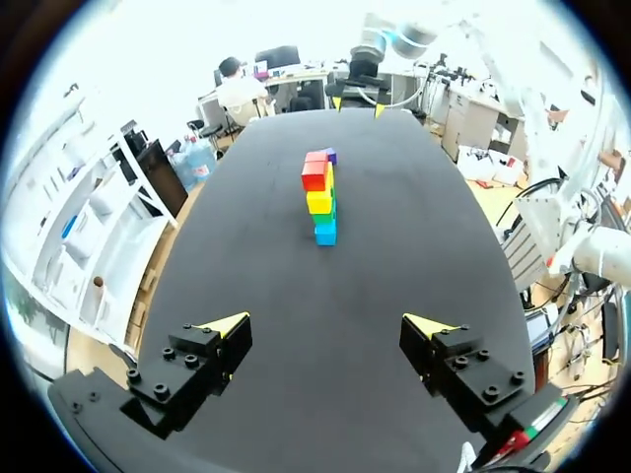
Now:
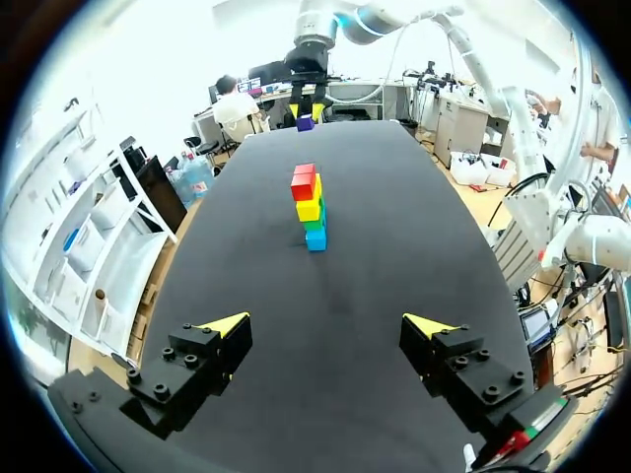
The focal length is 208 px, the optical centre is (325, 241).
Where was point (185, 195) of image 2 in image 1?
[187, 179]
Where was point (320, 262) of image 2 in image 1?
[328, 257]
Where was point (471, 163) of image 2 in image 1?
[479, 158]
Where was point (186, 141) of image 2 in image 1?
[189, 124]
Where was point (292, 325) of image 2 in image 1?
[298, 326]
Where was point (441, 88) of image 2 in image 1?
[452, 81]
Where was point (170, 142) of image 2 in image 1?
[171, 124]
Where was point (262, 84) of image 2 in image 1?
[269, 67]
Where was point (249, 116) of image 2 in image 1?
[255, 100]
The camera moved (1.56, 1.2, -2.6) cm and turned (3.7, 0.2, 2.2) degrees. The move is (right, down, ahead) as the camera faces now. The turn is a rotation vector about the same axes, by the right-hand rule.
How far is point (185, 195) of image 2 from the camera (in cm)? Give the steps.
Match in image 1: (187, 179)
Lens distortion: too large to triangulate
Depth ~ 182.2 cm
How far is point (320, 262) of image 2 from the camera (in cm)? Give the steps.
Match in image 1: (328, 257)
Lens distortion: small
Without the rotation = (328, 257) rotated by (-3.7, -0.2, -2.2) degrees = (328, 270)
Disparity in x = 328 - 320 = 8 px, too small to triangulate
Depth ~ 35.1 cm
